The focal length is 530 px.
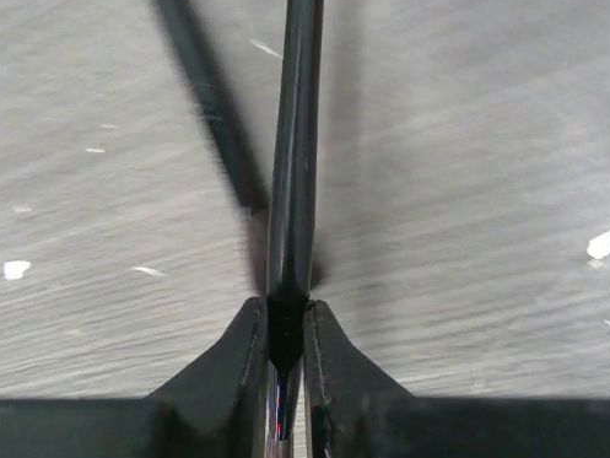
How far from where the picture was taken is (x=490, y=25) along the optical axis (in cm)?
16.1

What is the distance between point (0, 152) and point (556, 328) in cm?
22.0

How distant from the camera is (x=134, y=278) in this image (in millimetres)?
210

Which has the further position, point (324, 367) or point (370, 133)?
point (370, 133)

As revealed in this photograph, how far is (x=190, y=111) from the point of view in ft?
0.625

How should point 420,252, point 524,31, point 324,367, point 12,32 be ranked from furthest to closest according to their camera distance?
point 12,32 > point 420,252 > point 524,31 > point 324,367

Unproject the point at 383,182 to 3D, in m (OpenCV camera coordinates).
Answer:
(0.026, -0.015, 0.178)

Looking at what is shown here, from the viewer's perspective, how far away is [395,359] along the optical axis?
189mm

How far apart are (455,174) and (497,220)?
2.0cm

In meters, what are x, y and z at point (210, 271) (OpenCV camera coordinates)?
(-0.036, 0.016, 0.201)

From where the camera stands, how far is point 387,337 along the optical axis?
0.188 meters

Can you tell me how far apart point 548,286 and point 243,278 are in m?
0.105

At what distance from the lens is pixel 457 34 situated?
164mm

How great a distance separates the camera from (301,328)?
12.9cm

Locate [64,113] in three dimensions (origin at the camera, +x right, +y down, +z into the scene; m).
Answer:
(-0.093, -0.044, 0.204)

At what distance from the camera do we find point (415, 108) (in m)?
0.171

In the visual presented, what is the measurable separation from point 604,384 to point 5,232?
0.236 meters

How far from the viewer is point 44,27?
0.198 m

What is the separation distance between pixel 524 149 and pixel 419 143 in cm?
3.2

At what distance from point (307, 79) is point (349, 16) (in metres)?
0.051

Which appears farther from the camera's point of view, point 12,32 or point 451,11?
point 12,32

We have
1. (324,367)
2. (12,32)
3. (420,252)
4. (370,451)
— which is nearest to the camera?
(370,451)

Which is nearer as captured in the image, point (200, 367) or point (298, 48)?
point (200, 367)
